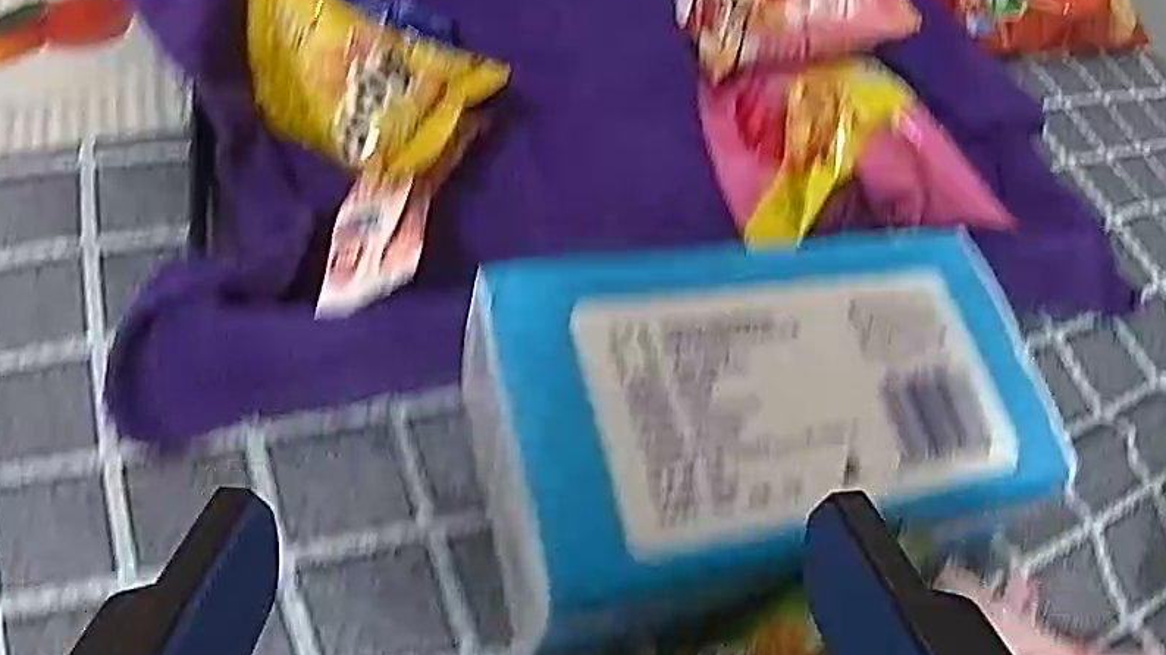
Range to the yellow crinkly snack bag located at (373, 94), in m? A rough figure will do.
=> 0.26 m
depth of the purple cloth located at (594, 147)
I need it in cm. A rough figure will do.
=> 33 cm
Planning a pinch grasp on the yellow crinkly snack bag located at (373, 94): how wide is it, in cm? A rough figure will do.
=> 4 cm
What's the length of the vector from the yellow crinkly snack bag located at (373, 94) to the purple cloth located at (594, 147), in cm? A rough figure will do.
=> 10 cm
